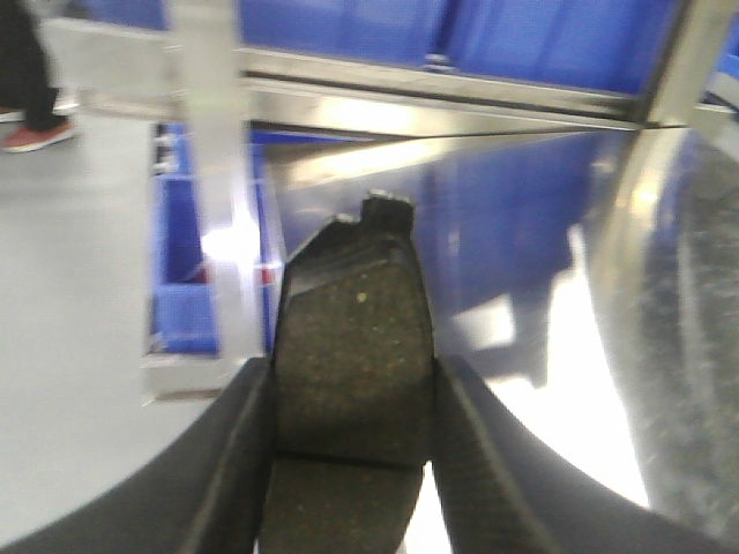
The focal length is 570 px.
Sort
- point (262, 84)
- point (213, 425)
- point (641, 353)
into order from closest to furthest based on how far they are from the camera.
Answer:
1. point (213, 425)
2. point (641, 353)
3. point (262, 84)

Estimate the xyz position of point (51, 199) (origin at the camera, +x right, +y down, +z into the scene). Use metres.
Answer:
(-1.070, -0.192, 2.032)

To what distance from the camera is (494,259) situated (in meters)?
0.53

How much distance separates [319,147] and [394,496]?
1.979 feet

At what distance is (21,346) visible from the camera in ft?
4.85

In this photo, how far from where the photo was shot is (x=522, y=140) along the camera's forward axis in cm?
74.4

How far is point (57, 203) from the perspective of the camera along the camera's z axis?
2015 mm

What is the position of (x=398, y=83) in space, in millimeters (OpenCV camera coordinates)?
(58, -216, 723)

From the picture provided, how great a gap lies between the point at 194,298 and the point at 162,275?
63 mm

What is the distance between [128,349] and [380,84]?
109.4 centimetres

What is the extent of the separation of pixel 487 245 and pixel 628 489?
253mm

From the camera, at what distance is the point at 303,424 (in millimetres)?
114

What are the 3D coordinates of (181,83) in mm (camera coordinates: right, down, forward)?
(-181, -179, 603)

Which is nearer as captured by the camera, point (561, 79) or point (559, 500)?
point (559, 500)

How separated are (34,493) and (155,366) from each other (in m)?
0.50

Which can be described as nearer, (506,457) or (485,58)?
(506,457)

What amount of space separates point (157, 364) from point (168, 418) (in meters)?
0.45

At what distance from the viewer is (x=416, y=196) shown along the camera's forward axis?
0.61 m

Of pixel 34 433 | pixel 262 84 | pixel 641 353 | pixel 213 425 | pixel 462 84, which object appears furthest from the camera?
pixel 34 433

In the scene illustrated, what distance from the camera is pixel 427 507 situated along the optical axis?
34.9cm

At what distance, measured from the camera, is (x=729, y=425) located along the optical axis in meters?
0.40

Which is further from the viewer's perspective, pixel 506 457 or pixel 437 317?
pixel 437 317

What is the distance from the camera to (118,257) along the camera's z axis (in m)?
1.79
